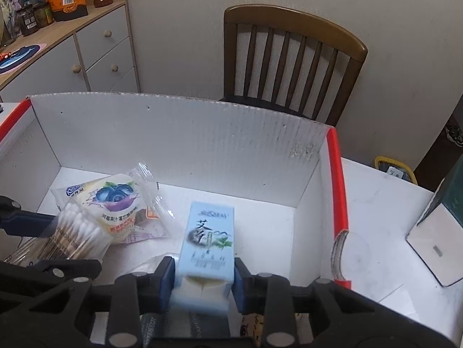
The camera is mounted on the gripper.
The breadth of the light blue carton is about 2.8cm.
